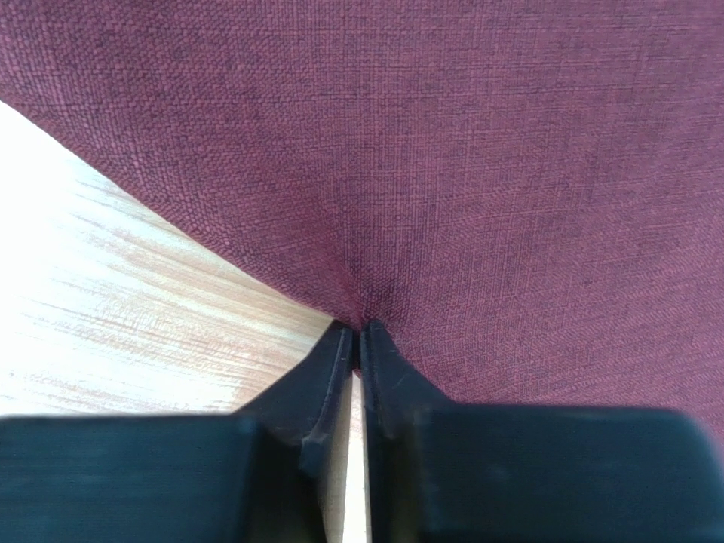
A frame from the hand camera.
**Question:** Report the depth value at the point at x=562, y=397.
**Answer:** In camera coordinates, the point at x=562, y=397 has a depth of 18.7 centimetres.

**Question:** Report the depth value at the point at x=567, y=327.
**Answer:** In camera coordinates, the point at x=567, y=327 has a depth of 17.6 centimetres.

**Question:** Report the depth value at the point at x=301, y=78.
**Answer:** In camera coordinates, the point at x=301, y=78 has a depth of 12.1 centimetres.

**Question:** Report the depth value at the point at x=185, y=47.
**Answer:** In camera coordinates, the point at x=185, y=47 has a depth of 11.2 centimetres.

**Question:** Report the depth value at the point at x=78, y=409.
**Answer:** In camera coordinates, the point at x=78, y=409 has a depth of 14.3 centimetres.

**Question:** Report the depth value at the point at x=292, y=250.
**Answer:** In camera coordinates, the point at x=292, y=250 has a depth of 13.5 centimetres.

